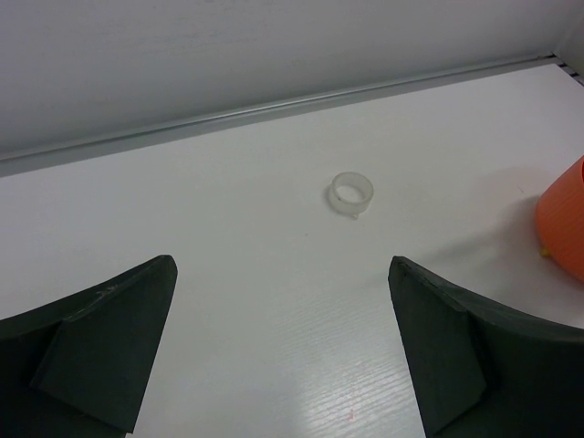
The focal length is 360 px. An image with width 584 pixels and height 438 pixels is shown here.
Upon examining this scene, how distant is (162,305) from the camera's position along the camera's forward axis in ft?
0.452

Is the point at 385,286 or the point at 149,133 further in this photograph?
the point at 149,133

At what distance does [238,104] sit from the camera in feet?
1.744

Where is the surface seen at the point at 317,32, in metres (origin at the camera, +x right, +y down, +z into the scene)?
(0.031, -0.264, 0.489)

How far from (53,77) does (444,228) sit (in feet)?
1.612

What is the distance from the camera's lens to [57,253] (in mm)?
359

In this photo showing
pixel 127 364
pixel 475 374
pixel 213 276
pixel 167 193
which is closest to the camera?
pixel 475 374

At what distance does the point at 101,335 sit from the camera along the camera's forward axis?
0.310ft

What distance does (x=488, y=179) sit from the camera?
0.466 m

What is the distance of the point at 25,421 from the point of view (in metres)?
0.072

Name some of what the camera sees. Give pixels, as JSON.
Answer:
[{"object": "clear ring", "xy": [351, 193]}]

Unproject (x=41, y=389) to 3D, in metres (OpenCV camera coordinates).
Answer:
(-0.052, 0.034, 0.073)

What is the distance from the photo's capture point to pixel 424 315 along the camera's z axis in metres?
0.109

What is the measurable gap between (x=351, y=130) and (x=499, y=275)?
25.7 centimetres

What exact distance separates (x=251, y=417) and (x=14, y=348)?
27.0 cm

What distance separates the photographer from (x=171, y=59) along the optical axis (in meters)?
0.445

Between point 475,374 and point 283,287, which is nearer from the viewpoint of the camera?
point 475,374

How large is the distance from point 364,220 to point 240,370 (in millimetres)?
211
